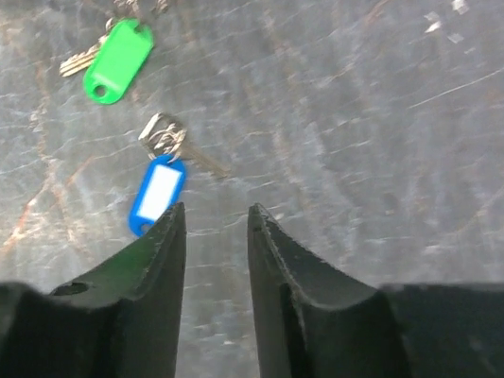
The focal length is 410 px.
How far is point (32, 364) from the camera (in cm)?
3.5
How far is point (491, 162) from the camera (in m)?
0.27
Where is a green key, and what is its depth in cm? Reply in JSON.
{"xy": [126, 47], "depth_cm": 21.8}
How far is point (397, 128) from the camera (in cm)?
25.8
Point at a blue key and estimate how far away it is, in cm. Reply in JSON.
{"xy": [165, 178], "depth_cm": 22.7}
